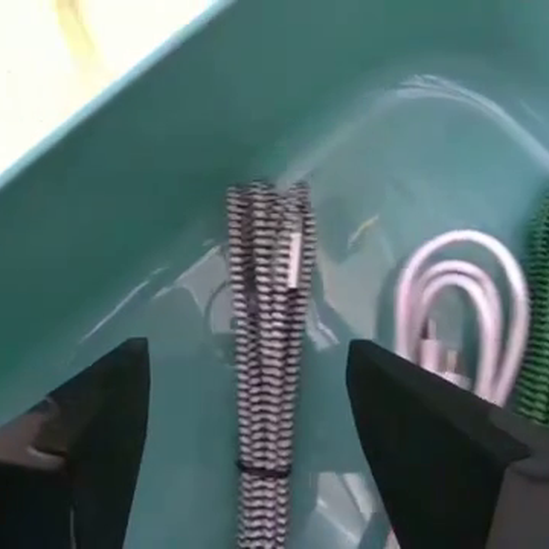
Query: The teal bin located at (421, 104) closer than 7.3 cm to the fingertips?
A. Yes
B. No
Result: B
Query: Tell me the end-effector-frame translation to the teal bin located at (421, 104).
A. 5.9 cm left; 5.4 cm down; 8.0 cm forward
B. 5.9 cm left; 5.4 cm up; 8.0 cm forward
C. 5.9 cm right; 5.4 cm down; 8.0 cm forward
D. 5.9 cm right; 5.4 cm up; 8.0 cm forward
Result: D
